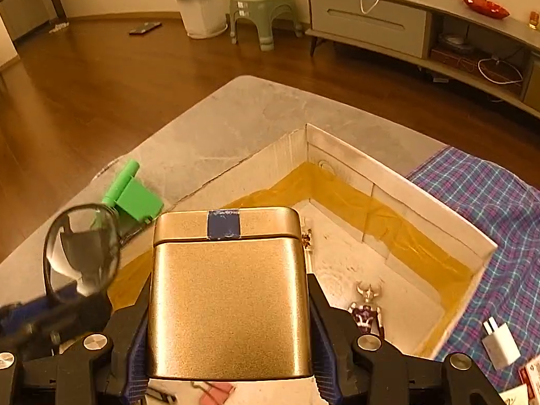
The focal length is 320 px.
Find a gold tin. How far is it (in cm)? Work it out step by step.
Location: (227, 298)
Edges: (149, 297), (307, 292)
Span in pixels = √((307 − 149)² + (297 − 292)²) = 158 px
Actual span ≈ 4.4 cm
Depth = focal length × actual span ÷ span in pixels = 320 × 4.4 ÷ 158 = 8.9 cm
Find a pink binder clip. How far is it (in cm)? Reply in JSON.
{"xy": [217, 395], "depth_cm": 25.9}
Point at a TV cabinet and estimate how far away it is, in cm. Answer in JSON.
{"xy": [416, 15], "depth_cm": 103.1}
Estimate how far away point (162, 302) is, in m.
0.09
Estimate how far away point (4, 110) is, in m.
2.13
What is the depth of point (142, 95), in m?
1.67
